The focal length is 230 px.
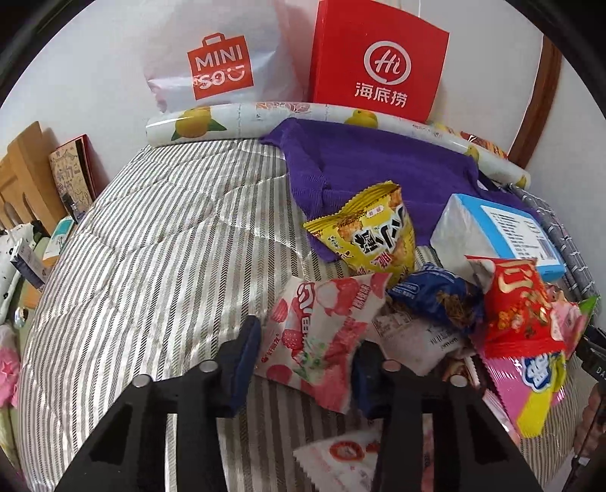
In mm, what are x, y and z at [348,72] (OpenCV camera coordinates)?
(79, -306, 273)

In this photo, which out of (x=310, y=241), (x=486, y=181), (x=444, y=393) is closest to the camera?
(x=444, y=393)

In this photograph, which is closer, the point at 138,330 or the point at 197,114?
the point at 138,330

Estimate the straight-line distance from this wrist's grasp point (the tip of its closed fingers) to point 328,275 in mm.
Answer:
43

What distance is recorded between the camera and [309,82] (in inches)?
13.00

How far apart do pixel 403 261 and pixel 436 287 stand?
2.7cm

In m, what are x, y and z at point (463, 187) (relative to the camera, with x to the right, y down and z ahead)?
(0.259, -0.119, 0.287)

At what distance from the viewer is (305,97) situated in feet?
1.13

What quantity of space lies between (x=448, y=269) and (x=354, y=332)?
0.419ft

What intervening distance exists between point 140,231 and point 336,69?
1.175 ft

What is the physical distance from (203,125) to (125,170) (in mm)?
130

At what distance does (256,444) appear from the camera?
0.09 metres

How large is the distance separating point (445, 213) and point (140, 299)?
241 mm

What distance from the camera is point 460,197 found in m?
0.15

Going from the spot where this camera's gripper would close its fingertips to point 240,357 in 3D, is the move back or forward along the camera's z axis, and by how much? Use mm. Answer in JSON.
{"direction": "back", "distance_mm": 48}

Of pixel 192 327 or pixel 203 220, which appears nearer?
pixel 192 327

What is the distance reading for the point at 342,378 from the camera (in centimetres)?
8.7

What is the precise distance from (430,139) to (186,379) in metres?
0.44

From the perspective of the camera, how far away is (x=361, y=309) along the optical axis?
0.09m

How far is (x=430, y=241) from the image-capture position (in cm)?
18.6

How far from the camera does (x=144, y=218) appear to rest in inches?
7.17

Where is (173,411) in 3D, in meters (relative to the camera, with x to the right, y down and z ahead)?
(-0.045, 0.053, 0.062)

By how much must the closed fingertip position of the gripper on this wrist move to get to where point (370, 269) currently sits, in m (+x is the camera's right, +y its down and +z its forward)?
(0.045, -0.031, 0.012)

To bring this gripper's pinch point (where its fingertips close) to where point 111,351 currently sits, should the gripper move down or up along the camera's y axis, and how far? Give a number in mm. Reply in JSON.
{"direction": "down", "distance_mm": 21}

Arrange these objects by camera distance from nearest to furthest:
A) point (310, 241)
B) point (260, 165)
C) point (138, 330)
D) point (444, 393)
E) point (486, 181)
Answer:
point (444, 393), point (138, 330), point (310, 241), point (260, 165), point (486, 181)

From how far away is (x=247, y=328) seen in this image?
102mm

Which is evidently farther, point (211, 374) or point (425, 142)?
point (425, 142)
